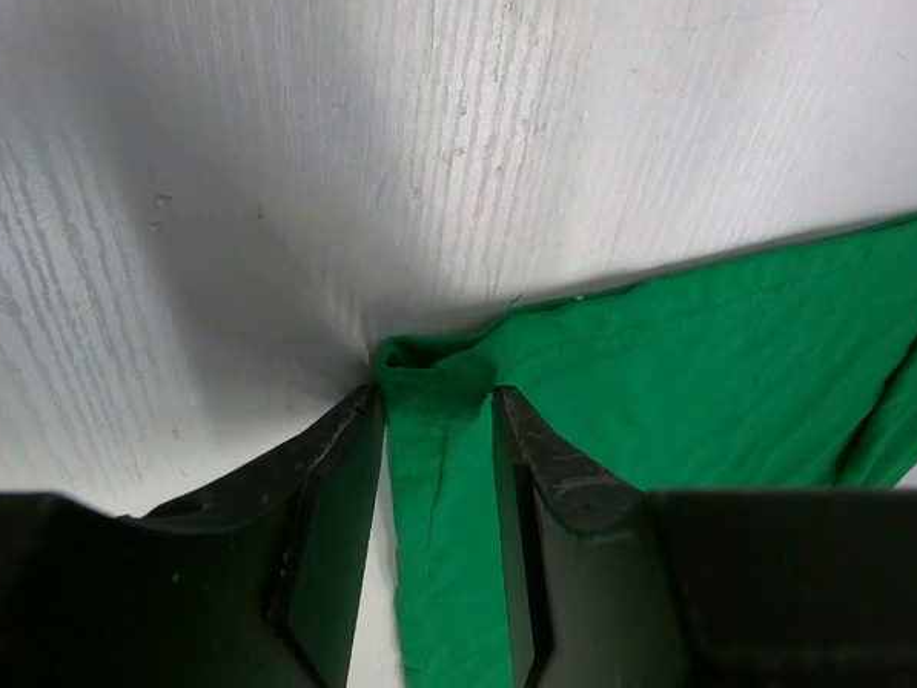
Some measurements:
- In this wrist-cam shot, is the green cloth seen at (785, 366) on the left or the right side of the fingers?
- right
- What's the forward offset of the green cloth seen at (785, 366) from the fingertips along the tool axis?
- 5.1 cm
